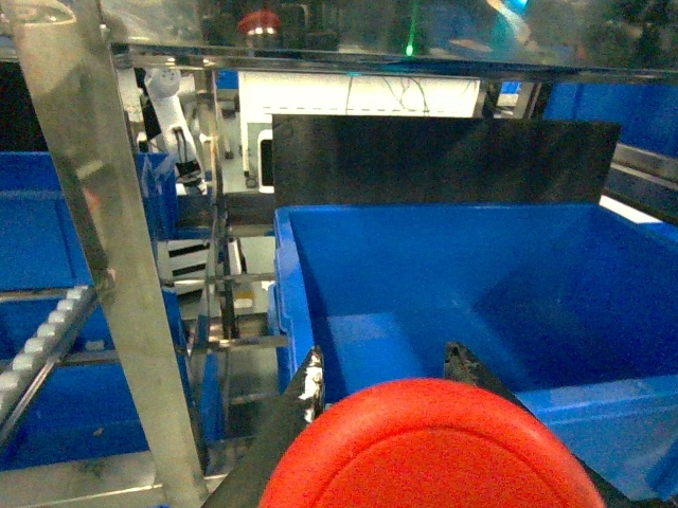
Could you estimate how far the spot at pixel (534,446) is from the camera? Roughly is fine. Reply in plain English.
Roughly 6 centimeters from the viewpoint.

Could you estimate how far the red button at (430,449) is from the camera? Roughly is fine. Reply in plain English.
Roughly 6 centimeters from the viewpoint.

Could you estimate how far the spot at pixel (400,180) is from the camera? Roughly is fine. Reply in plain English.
Roughly 56 centimeters from the viewpoint.

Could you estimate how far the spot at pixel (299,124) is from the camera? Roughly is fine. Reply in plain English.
Roughly 51 centimeters from the viewpoint.

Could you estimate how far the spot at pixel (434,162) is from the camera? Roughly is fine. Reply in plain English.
Roughly 56 centimeters from the viewpoint.

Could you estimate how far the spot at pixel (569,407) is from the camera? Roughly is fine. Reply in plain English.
Roughly 27 centimeters from the viewpoint.

